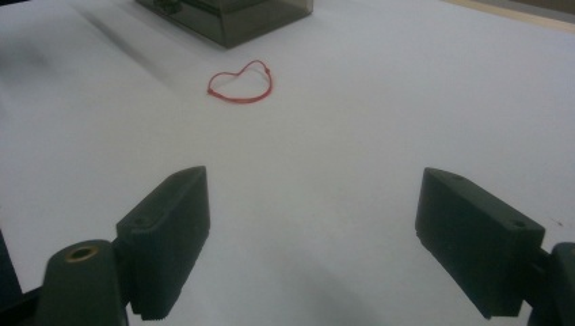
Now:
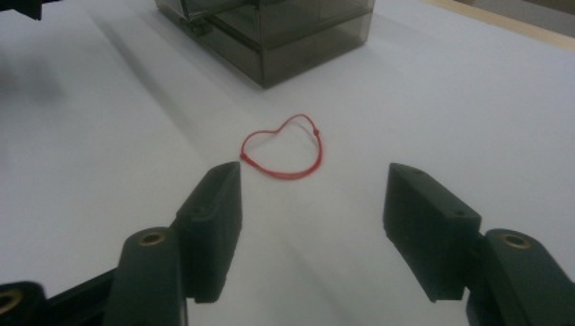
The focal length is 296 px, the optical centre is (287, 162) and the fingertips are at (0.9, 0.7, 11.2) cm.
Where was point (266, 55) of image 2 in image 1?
[225, 18]
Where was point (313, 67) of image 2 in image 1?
[268, 32]
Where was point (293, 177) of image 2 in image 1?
[250, 101]
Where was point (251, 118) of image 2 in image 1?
[217, 68]
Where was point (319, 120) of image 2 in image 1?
[272, 65]
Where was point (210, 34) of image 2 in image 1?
[180, 12]
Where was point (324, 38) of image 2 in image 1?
[276, 8]
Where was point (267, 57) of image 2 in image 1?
[226, 20]
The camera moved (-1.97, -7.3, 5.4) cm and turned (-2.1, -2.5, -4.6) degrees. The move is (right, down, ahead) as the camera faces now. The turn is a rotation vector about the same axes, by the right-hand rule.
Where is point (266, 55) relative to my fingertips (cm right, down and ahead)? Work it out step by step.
Same point in image 1: (225, 18)
Lens distortion: small
With the camera's turn undone = (225, 18) rotated by (2.1, 2.5, 4.6) degrees = (250, 1)
Disparity in y = 1 − 55 = -54 px
Pixels from centre = 1 − 162 = -161 px
Depth = (focal length × move down − pixels from centre × move ahead) / disparity = (296 × (-7.3) − (-161) × 5.4) / (-54) = (-2160.8 − (-869.4)) / (-54) = -1291.4 / (-54) = 23.9 cm
Right of the camera = (x − centre x) × depth / focal length = (266 − 287) × 23.9 / 296 = -1.7 cm
Down from the camera = (y − centre y) × depth / focal length = (55 − 162) × 23.9 / 296 = -8.6 cm
From the fingertips = (right, down, depth) − fingertips = (-1.7, -8.6, 23.9) − (0.9, 0.7, 11.2) = (-2.6, -9.3, 12.7) cm
Between the fingers? no
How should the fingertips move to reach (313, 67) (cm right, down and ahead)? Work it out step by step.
Same point in image 1: (268, 32)
Lens distortion: small
With the camera's turn undone = (268, 32) rotated by (2.1, 2.5, 4.6) degrees = (292, 18)
Disparity in y = 18 − 67 = -49 px
Pixels from centre = 18 − 162 = -144 px
Depth = (focal length × move down − pixels from centre × move ahead) / disparity = (296 × (-7.3) − (-144) × 5.4) / (-49) = (-2160.8 − (-777.6)) / (-49) = -1383.2 / (-49) = 28.2 cm
Right of the camera = (x − centre x) × depth / focal length = (313 − 287) × 28.2 / 296 = 2.5 cm
Down from the camera = (y − centre y) × depth / focal length = (67 − 162) × 28.2 / 296 = -9.1 cm
From the fingertips = (right, down, depth) − fingertips = (2.5, -9.1, 28.2) − (0.9, 0.7, 11.2) = (1.6, -9.8, 17.0) cm
Between the fingers? no
